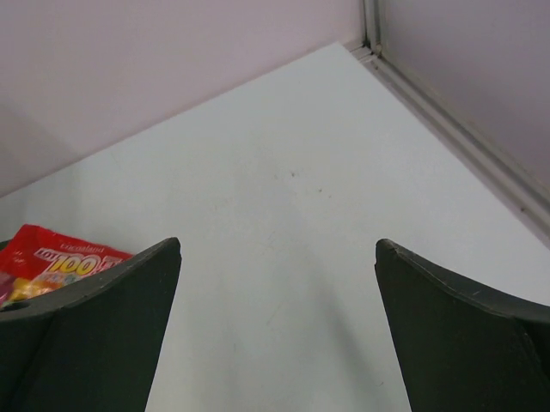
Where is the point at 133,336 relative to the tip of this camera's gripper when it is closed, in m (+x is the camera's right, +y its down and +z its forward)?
(-0.043, 0.024, -0.047)

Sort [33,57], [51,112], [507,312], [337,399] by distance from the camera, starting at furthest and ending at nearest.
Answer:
[51,112] > [33,57] > [337,399] > [507,312]

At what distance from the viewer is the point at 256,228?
0.401 meters

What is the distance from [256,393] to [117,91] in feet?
1.544

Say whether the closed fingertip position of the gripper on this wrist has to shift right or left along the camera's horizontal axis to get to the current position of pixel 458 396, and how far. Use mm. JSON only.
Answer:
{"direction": "right", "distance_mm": 46}

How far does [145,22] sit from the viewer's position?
46.2cm

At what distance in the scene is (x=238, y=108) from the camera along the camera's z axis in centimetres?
55.2

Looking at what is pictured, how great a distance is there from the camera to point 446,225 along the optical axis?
336 millimetres

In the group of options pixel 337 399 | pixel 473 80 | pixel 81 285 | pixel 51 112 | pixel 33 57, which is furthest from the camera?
pixel 51 112

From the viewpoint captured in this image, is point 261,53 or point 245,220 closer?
point 245,220

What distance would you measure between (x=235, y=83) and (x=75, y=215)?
330 mm

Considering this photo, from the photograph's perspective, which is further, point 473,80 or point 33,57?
point 33,57

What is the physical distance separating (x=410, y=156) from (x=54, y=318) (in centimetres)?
39.9

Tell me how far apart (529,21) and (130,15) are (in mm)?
457

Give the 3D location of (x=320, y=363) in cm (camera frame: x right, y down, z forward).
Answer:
(3.9, 14.0, 29.4)

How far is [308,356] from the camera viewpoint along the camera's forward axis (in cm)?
30.0

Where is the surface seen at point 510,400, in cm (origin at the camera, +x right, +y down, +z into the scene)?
(4.7, 3.9, 6.6)

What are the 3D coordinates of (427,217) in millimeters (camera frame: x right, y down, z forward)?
(157, 13, 347)

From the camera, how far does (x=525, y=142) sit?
0.336m

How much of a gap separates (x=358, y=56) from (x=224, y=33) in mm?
226

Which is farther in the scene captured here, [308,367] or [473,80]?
[473,80]

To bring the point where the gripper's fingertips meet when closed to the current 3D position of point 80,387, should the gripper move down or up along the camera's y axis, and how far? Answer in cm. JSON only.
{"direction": "down", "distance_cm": 2.5}

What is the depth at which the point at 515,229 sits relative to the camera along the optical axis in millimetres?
315

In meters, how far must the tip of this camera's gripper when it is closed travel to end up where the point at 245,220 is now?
0.267

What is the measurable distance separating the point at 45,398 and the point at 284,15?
0.556 m

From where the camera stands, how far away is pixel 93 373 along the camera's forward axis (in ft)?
0.265

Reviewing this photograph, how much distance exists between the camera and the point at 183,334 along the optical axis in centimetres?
34.7
